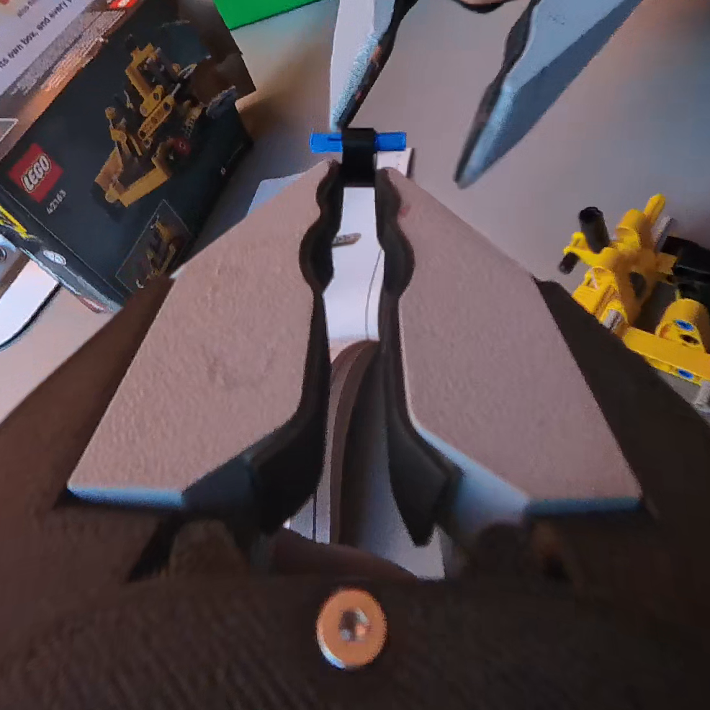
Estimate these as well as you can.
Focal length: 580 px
The lego box at (102, 153) is at a depth of 27.6 cm.
The lego box at (102, 153) and the spot at (49, 264) sit about 6.3 cm from each other.
Measured from the camera, the spot at (401, 369) is 8.1 cm away.
distance from the small black lego beam at (358, 153) to the spot at (259, 273) is roughly 5.7 cm
In the depth comparison of the small black lego beam at (358, 153) and the spot at (565, 430), the closer one is the spot at (565, 430).
Of the spot at (49, 264) and the spot at (259, 273), nearest the camera position is the spot at (259, 273).
